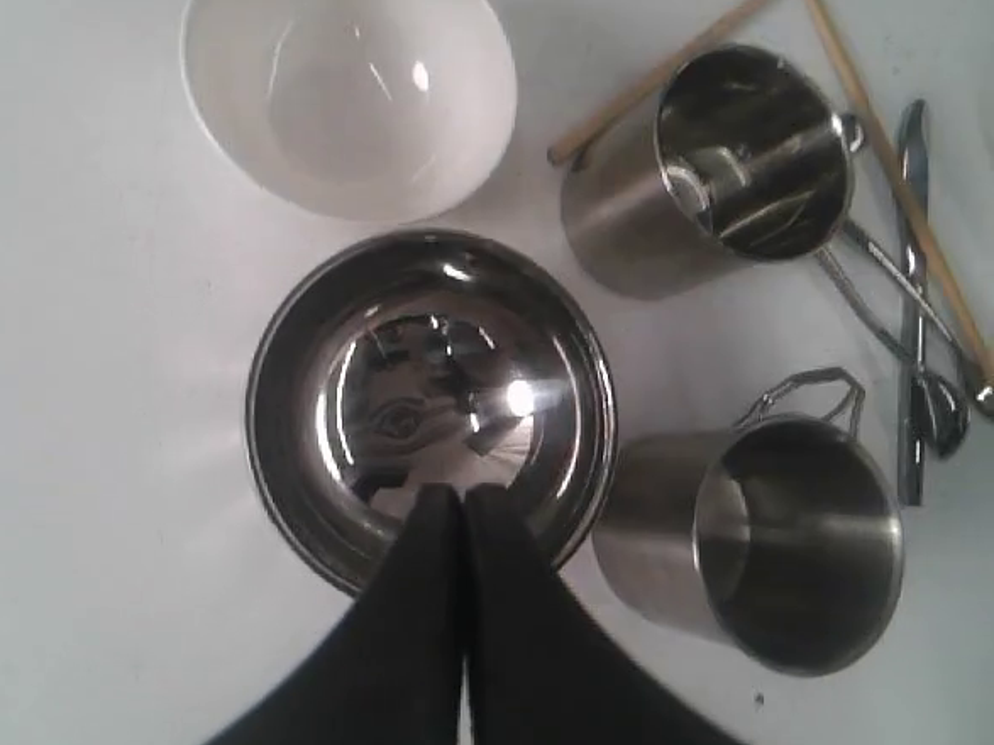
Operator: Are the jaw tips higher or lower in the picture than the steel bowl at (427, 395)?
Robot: The jaw tips are lower in the picture.
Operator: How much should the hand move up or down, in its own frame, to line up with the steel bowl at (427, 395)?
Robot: In the tool frame, the vertical correction needed to align with the steel bowl at (427, 395) is 1.8 inches down.
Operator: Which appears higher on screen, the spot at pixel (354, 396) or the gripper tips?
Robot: In the photo, the spot at pixel (354, 396) appears higher than the gripper tips.
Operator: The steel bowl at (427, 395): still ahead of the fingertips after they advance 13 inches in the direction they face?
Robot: No.
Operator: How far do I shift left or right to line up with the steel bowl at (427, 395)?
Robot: Roughly 0.4 inches left for the steel bowl at (427, 395).
